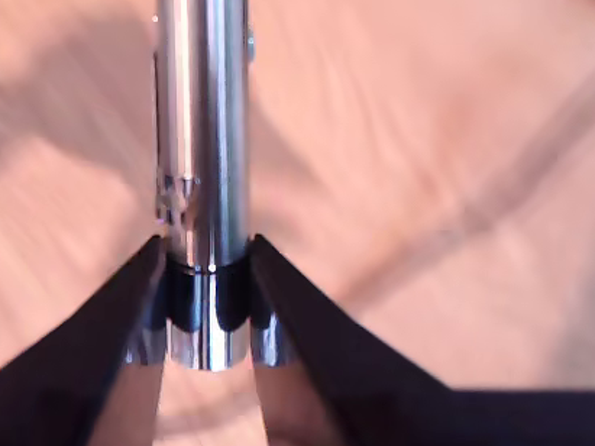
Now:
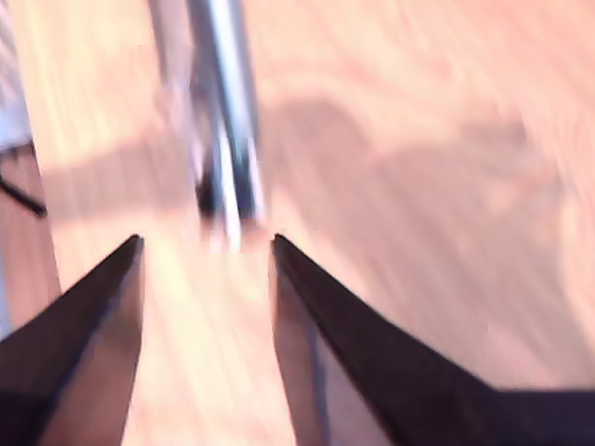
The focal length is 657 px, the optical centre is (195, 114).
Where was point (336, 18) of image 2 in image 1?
out of view
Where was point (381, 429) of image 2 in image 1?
on the gripper
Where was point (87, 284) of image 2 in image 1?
on the gripper
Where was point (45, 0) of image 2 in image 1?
out of view
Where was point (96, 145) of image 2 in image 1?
out of view
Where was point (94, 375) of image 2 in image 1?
on the gripper
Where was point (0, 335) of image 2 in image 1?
out of view
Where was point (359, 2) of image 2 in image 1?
out of view
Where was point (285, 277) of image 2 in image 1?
on the gripper
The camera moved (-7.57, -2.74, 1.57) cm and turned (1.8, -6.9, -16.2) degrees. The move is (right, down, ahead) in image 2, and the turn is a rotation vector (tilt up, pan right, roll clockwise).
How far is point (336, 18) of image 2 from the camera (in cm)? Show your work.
Same point in image 1: out of view, so can't triangulate
Depth by eye: about 49.2 cm
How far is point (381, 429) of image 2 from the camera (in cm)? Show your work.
Same point in image 1: it moves with the camera, so can't triangulate
Depth by eye: about 7.4 cm
